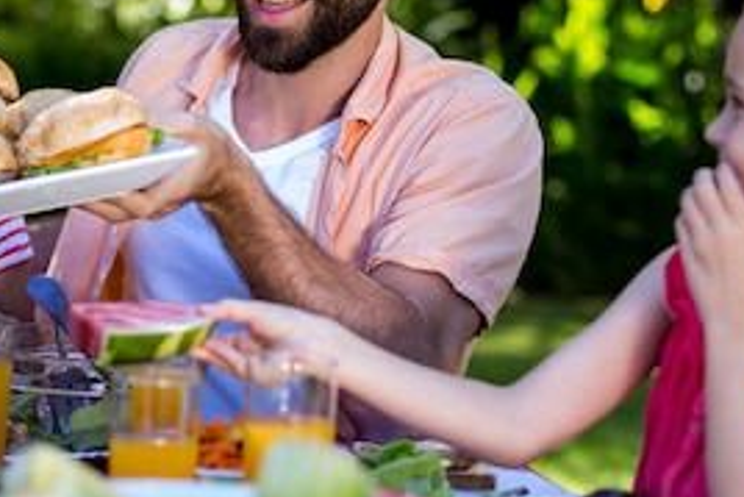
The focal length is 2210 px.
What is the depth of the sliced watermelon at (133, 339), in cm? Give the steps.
Edges: (71, 334), (209, 334)
Real size: about 15.5 cm
Apparent size = 209 - 71 = 138 px
Distance = focal length * real size / apparent size = 2210 * 15.5 / 138 = 248.2 cm
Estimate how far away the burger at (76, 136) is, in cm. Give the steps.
Edges: (15, 146), (148, 118)
Real size: about 18.4 cm
Apparent size = sqrt((148 - 15)^2 + (146 - 118)^2) = 136 px
Distance = focal length * real size / apparent size = 2210 * 18.4 / 136 = 299.0 cm
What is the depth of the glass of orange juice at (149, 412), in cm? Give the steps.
Edges: (154, 363), (154, 478)
Real size: about 12.9 cm
Apparent size = 478 - 363 = 115 px
Distance = focal length * real size / apparent size = 2210 * 12.9 / 115 = 247.9 cm
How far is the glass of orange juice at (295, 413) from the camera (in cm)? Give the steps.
Edges: (255, 355), (254, 481)
Real size: about 14.4 cm
Apparent size = sqrt((255 - 254)^2 + (481 - 355)^2) = 126 px
Distance = focal length * real size / apparent size = 2210 * 14.4 / 126 = 252.6 cm
